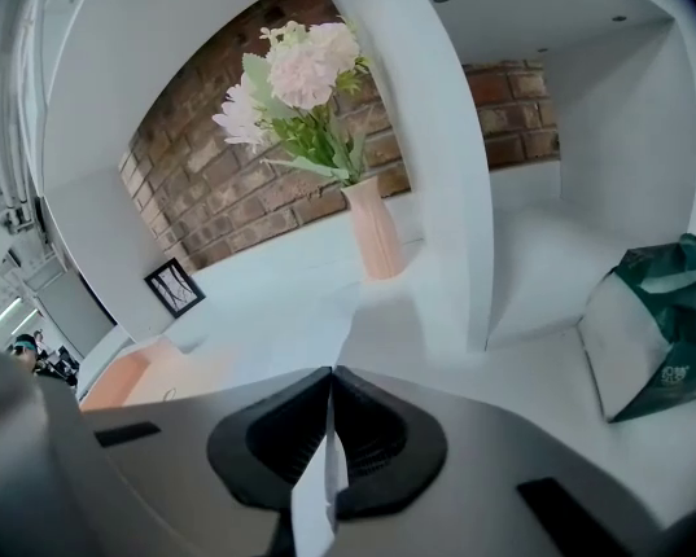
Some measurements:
Q: What's the z-distance of the point at (158, 229) from the camera?
A: 50 centimeters.
Q: Next, the distance between the point at (166, 219) and the vase near (376, 227).
A: 67 centimeters.
Q: What depth does the camera see the point at (502, 299) at?
A: 15 centimeters.
Q: camera to the point at (425, 369) distance pls
A: 14 centimeters.
Q: Estimate the camera's range to the vase near (376, 227).
A: 23 centimeters.
Q: Which is further off, the point at (166, 219) or the point at (255, 161)?
A: The point at (166, 219).
